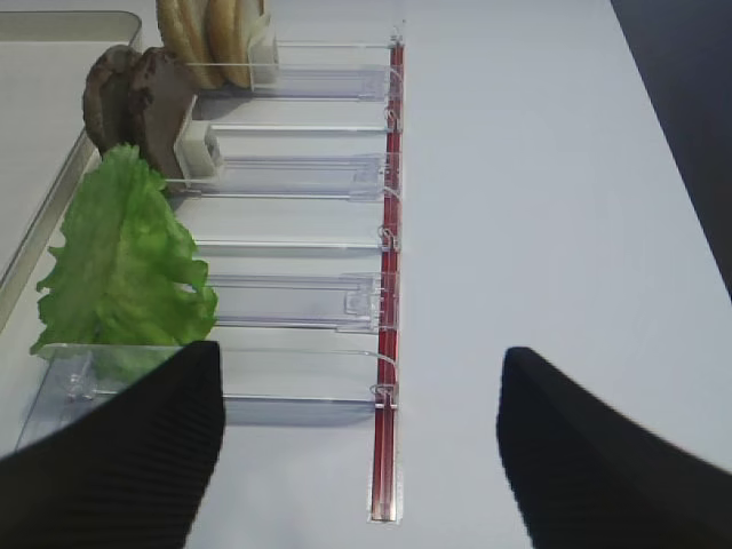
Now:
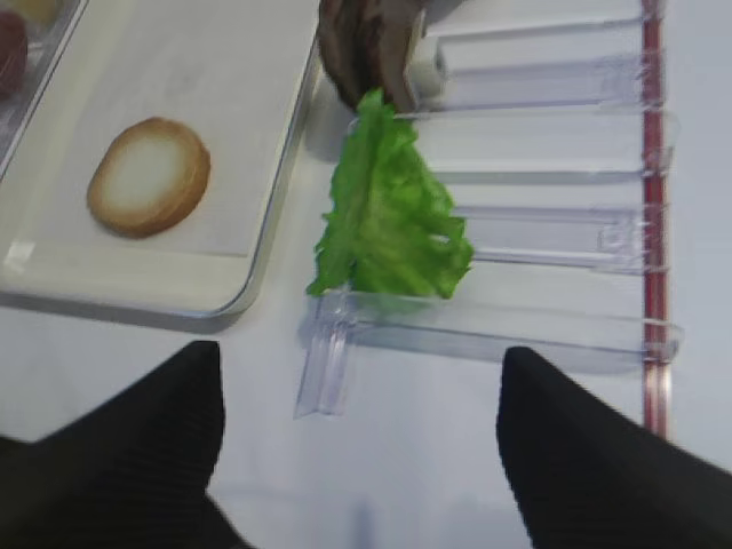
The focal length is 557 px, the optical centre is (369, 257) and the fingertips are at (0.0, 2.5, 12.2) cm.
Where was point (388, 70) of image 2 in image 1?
[153, 138]
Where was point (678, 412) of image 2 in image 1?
[403, 454]
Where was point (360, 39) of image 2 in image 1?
[126, 106]
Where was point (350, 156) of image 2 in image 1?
[91, 194]
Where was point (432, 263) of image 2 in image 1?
[178, 317]
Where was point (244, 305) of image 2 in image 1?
out of view
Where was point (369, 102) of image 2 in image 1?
[120, 151]
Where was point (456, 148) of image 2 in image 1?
[224, 224]
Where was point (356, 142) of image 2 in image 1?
[100, 182]
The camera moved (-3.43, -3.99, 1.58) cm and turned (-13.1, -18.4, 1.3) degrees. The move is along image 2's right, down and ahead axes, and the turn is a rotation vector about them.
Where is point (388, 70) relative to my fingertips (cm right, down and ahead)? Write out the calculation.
Match in image 1: (153, 138)
Lens distortion: small
Without the rotation = (153, 138) rotated by (13.1, 18.4, -1.3) degrees = (330, 12)
Disparity in x = 330 - 388 = -58 px
Pixels from centre = 330 - 369 = -39 px
Depth = (focal length * move right - pixels from centre * move ahead) / disparity = (557 * (-3.43) - (-39) * 1.58) / (-58) = (-1910.51 - (-61.62)) / (-58) = -1848.89 / (-58) = 31.9 cm
Right of the camera = (x - centre x) * depth / focal length = (388 - 369) * 31.9 / 557 = 1.1 cm
Down from the camera = (y - centre y) * depth / focal length = (70 - 257) * 31.9 / 557 = -10.7 cm
Offset = (right, down, depth) - fingertips = (1.1, -10.7, 31.9) - (0.0, 2.5, 12.2) = (1.1, -13.2, 19.7) cm
Between the fingers? no
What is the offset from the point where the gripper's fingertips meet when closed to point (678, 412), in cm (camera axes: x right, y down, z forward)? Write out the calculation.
Match in image 1: (403, 454)
Lens distortion: small
Without the rotation = (403, 454) rotated by (13.1, 18.4, -1.3) degrees = (590, 325)
Disparity in x = 590 - 678 = -88 px
Pixels from centre = 590 - 369 = 221 px
Depth = (focal length * move right - pixels from centre * move ahead) / disparity = (557 * (-3.43) - 221 * 1.58) / (-88) = (-1910.51 - 349.18) / (-88) = -2259.69 / (-88) = 25.7 cm
Right of the camera ≈ 14.1 cm
Down from the camera ≈ 7.1 cm
Offset = (right, down, depth) - fingertips = (14.1, 7.1, 25.7) - (0.0, 2.5, 12.2) = (14.1, 4.6, 13.5) cm
Between the fingers? no
